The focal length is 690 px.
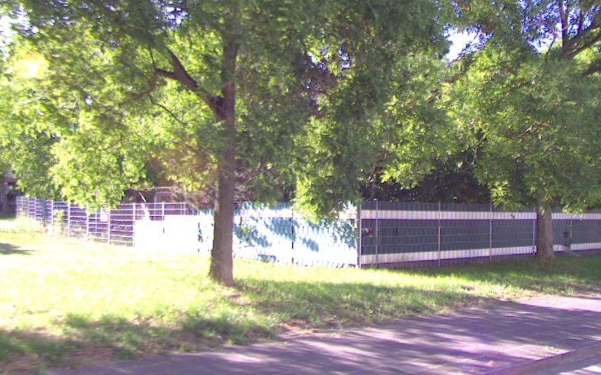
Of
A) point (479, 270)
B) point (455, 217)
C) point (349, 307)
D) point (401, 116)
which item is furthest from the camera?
point (455, 217)

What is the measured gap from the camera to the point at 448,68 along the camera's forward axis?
1411cm

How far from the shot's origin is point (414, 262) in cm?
1699

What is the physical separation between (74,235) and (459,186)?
19.3 metres

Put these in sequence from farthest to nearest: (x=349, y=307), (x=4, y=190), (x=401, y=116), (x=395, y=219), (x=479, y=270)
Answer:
(x=4, y=190)
(x=395, y=219)
(x=479, y=270)
(x=401, y=116)
(x=349, y=307)

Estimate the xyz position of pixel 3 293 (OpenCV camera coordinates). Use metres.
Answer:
(-4.19, 1.43, 9.50)

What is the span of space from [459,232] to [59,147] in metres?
10.5

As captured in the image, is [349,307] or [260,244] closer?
[349,307]

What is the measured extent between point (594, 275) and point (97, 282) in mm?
9613

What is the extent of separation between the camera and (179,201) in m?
20.3

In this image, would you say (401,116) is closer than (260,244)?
Yes

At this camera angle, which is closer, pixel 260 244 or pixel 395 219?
pixel 395 219

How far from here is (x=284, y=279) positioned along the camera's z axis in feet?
38.2

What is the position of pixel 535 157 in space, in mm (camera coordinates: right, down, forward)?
(4047, -484, 11993)

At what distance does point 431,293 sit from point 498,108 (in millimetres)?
5797

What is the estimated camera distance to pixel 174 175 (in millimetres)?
13745

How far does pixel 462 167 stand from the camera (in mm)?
19784

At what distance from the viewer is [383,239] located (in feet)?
53.0

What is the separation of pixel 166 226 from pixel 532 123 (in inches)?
555

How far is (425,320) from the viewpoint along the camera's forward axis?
8.45 m

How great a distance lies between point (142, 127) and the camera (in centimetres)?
1354

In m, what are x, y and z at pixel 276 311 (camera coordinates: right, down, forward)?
(-0.29, 1.42, 8.10)

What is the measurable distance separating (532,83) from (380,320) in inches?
224
